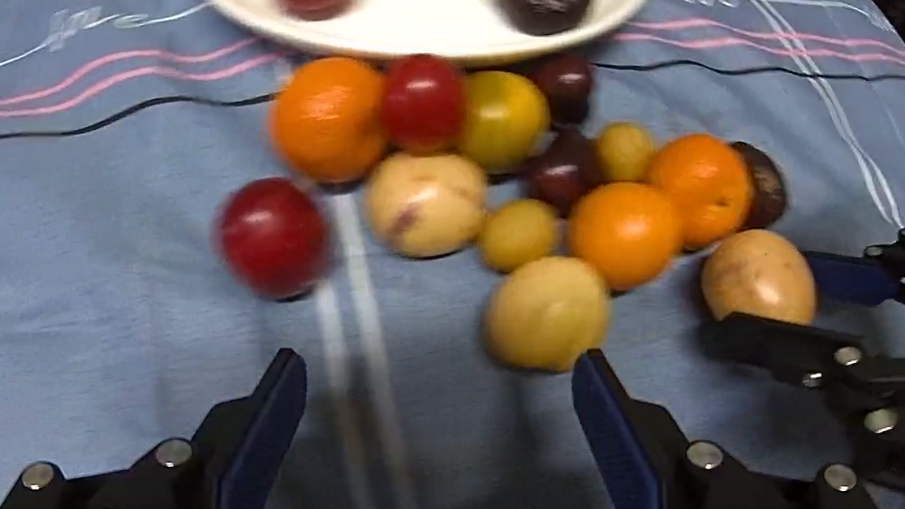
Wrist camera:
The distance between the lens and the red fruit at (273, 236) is 14.5 cm.
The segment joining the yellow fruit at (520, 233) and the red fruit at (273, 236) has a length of 8.0 cm.
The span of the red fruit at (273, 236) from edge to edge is 3.8 cm.
